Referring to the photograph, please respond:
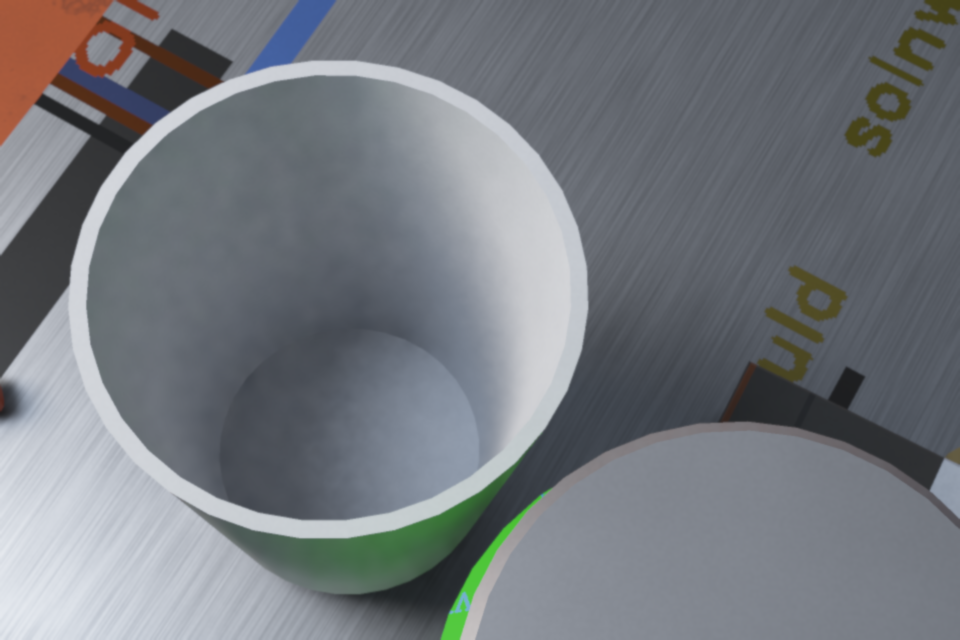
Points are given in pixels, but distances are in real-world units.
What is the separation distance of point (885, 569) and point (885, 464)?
1.6cm

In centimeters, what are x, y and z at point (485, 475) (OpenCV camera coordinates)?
(0.1, 2.6, 30.9)

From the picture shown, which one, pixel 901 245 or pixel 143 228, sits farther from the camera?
pixel 901 245

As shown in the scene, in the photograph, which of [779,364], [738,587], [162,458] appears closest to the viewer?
[738,587]

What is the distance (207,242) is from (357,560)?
0.238 ft

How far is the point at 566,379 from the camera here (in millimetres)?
316

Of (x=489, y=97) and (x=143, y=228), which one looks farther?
(x=489, y=97)

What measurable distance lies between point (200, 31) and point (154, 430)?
0.456 ft

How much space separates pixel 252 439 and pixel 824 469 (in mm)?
178

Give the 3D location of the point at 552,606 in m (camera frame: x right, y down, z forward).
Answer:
(0.010, 0.039, 0.250)

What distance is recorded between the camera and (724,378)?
1.377 feet

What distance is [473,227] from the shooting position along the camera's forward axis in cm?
36.3

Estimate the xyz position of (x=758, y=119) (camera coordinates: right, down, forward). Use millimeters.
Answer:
(67, -48, 445)

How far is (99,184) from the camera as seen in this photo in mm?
434

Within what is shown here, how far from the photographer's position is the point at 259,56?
0.45m

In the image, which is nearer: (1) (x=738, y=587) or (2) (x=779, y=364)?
(1) (x=738, y=587)

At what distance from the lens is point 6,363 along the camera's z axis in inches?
16.39

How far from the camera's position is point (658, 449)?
259 mm

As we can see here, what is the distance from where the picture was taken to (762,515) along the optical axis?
25.6 cm

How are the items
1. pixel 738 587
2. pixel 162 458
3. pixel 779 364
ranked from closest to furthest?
pixel 738 587 → pixel 162 458 → pixel 779 364

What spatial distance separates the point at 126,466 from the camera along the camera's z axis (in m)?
0.41

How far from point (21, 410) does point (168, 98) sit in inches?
3.32

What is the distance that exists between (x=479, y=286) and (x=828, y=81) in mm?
124
